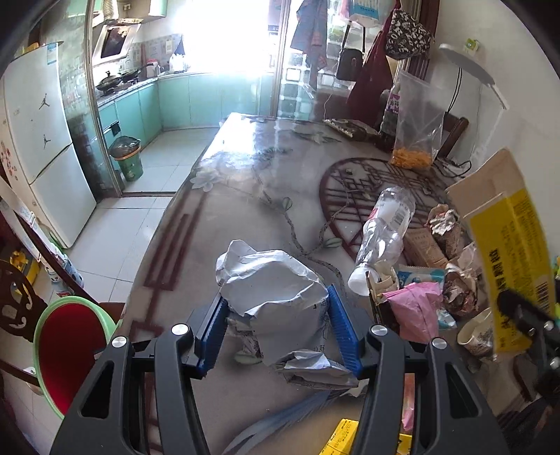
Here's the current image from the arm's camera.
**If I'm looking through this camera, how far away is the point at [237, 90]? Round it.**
about 201 centimetres

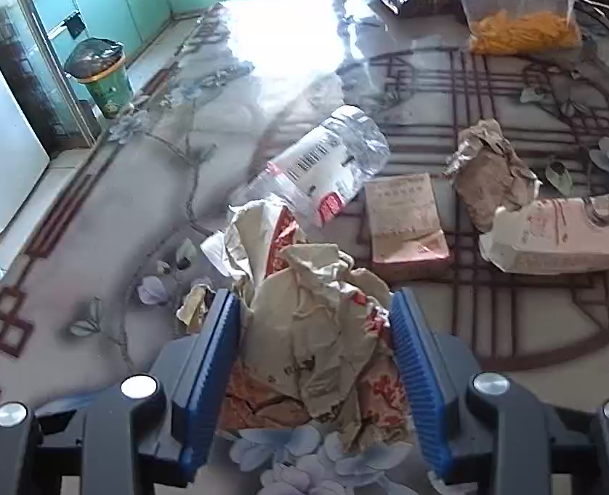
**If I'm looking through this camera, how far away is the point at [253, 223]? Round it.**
about 14 centimetres

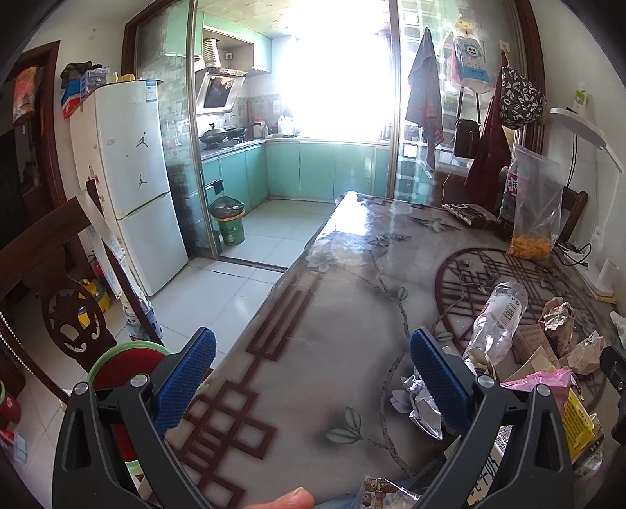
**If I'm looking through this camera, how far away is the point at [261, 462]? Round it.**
about 15 centimetres

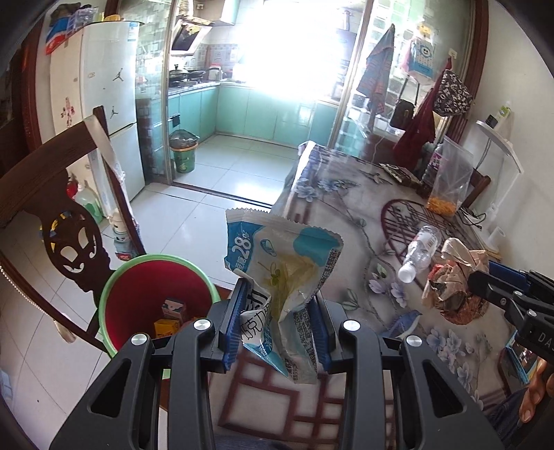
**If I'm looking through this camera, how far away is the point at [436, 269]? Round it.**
about 14 centimetres

